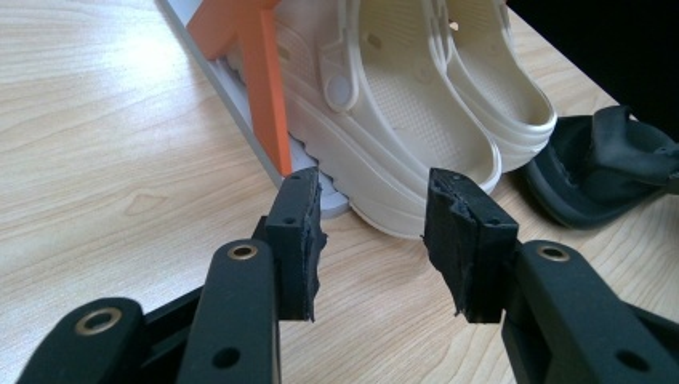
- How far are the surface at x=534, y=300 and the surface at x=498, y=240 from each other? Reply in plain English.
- That's roughly 1.5 cm.
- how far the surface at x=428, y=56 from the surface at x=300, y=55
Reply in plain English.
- My estimate is 8.5 cm.
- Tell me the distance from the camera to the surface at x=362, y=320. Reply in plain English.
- Estimated at 19.0 cm.
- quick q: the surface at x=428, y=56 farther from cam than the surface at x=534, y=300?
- yep
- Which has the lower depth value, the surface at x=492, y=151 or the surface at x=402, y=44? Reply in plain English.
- The surface at x=492, y=151 sits closer.
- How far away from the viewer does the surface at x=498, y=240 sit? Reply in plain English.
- Close to 7.6 cm.
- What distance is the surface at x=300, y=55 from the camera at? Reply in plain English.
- 20.6 cm from the camera.
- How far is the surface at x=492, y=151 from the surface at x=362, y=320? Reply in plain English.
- About 12.4 cm, straight-line.
